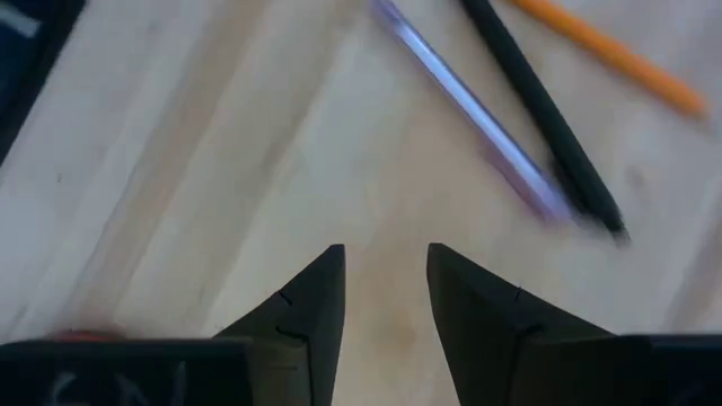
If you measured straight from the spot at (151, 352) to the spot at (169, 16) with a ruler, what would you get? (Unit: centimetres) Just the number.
21.9
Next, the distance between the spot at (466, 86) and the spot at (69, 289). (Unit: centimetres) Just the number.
23.1
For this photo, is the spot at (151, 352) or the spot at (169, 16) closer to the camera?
spot at (151, 352)
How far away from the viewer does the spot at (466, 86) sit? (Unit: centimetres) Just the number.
17.0
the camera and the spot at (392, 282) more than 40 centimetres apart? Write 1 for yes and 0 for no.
0
